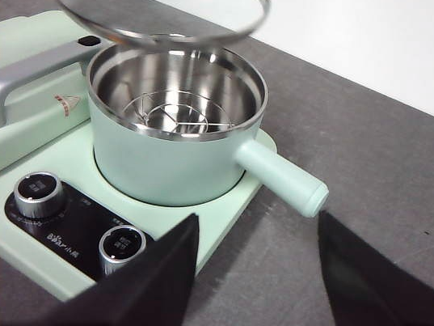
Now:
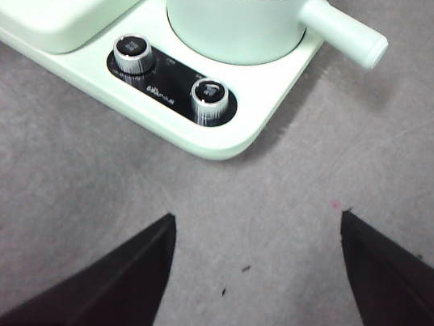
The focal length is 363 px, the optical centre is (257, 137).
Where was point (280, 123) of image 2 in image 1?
[216, 272]
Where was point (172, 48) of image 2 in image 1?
[91, 186]
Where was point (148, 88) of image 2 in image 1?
[49, 237]
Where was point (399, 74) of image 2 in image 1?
[349, 212]
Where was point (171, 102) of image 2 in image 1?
[74, 254]
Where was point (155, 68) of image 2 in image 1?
[64, 210]
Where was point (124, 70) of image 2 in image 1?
[24, 214]
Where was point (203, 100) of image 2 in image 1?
[112, 256]
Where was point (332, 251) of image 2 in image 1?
out of view
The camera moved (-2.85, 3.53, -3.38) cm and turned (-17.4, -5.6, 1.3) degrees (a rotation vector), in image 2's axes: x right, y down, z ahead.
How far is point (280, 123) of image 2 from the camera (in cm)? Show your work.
Match in image 1: (216, 272)
Lens distortion: small
Corrected for the turn = (216, 272) rotated by (17.4, 5.6, -1.3) degrees = (255, 156)
Disparity in y = 156 - 123 = 33 px
Pixels from centre = 156 - 137 = 19 px
Depth = (focal length * move down - pixels from centre * move ahead) / disparity = (363 * 3.53 - 19 * (-3.38)) / 33 = (1281.39 - (-64.22)) / 33 = 1345.61 / 33 = 40.8 cm
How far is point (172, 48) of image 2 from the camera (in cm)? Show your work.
Match in image 1: (91, 186)
Lens distortion: small
Corrected for the turn = (91, 186) rotated by (17.4, 5.6, -1.3) degrees = (132, 78)
Disparity in x = 132 - 172 = -40 px
Pixels from centre = 132 - 257 = -125 px
Depth = (focal length * move right - pixels from centre * move ahead) / disparity = (363 * (-2.85) - (-125) * (-3.38)) / (-40) = (-1034.55 - 422.5) / (-40) = -1457.05 / (-40) = 36.4 cm
